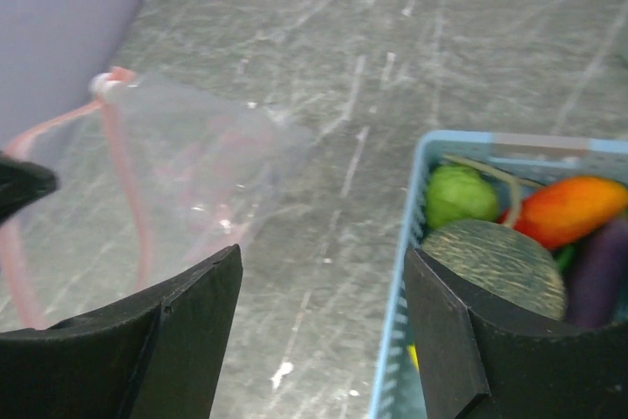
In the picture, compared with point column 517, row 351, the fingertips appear higher.
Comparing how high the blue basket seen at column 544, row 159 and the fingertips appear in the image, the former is higher.
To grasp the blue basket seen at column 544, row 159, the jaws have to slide right.
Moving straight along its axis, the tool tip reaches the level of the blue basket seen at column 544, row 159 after 0.176m.
